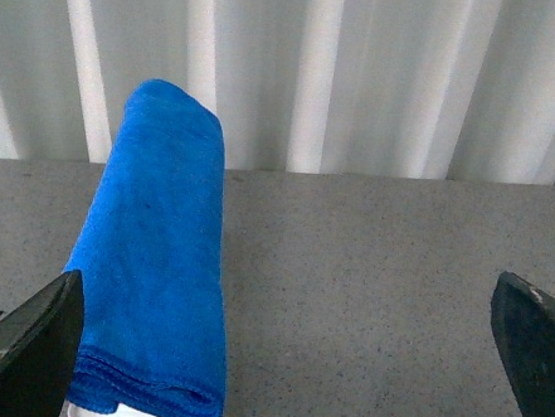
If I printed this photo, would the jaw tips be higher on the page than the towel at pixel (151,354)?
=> Yes.
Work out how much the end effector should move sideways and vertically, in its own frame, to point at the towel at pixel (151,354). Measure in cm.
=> Left 5.6 cm, down 15.2 cm.
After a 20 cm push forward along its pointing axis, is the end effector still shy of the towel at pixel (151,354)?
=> No.
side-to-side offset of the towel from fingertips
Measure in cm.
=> Left 5.6 cm.
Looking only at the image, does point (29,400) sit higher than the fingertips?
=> No.
